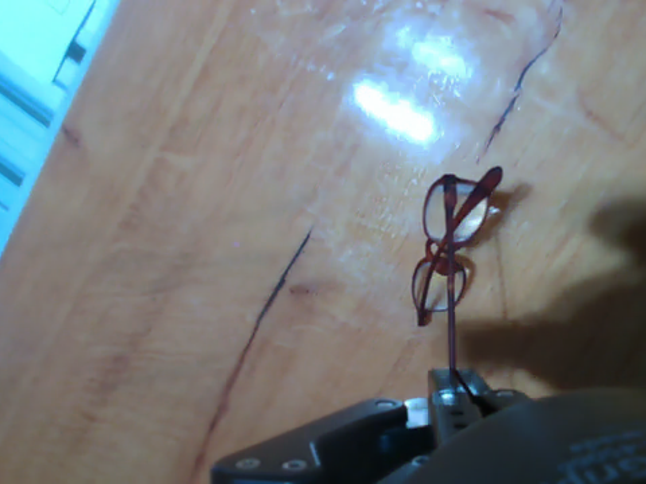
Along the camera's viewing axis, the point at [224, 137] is 36.7 cm out.
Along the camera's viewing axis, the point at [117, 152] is 39.0 cm out.
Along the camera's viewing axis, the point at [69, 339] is 42.9 cm out.
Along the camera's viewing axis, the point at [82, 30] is 38.2 cm out.
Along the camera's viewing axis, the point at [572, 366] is 33.5 cm out.
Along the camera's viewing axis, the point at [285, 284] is 37.5 cm out.
